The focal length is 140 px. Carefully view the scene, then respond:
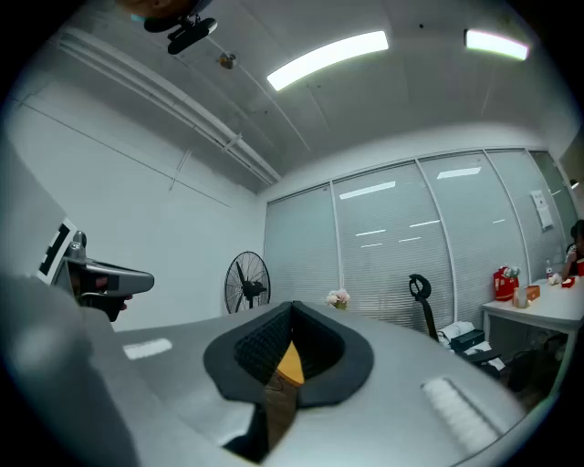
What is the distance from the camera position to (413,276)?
773 millimetres

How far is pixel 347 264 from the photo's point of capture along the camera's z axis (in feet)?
4.58

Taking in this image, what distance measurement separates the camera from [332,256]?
150.9cm

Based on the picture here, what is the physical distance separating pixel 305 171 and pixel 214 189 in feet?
4.64

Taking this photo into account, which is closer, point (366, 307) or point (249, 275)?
point (366, 307)

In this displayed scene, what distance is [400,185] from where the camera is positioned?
1.30 m

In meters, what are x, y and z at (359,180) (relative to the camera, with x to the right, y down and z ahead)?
(0.866, -0.668, 1.585)

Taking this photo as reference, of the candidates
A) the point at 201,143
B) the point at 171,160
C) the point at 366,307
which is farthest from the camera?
the point at 201,143

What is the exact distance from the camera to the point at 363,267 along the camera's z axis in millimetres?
1297

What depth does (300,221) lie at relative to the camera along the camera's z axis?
189.0 cm

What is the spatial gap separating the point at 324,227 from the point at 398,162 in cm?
124.5

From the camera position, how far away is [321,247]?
63.52 inches

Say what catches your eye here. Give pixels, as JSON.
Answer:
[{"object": "table", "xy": [290, 364]}]

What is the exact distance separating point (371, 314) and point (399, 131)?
2.36 metres

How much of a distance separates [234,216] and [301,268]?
1.29m

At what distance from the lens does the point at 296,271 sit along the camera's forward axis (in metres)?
1.70

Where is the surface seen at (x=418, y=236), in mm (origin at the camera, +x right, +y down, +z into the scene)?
(1249, 38, 1081)

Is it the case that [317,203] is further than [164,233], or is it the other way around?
[317,203]
